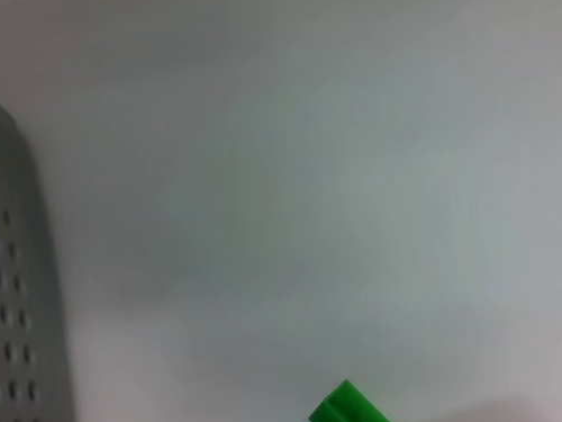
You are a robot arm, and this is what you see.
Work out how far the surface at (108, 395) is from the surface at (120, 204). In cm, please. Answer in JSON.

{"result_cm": 6.4}

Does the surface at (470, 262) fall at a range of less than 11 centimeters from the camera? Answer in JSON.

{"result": false}

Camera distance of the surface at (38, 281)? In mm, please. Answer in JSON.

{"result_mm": 206}

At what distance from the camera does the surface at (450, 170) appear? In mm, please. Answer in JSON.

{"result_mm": 223}

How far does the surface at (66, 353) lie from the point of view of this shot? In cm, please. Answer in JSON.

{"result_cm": 21.3}

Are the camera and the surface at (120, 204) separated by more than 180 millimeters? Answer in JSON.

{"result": true}

